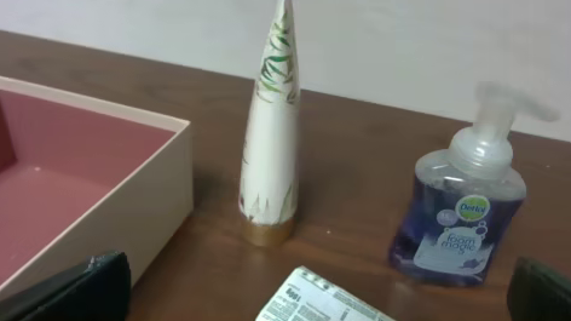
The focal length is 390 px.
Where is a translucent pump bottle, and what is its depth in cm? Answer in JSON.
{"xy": [469, 187], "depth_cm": 26.7}
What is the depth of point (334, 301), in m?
0.26
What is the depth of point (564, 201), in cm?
44.9
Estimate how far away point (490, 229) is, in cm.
28.2
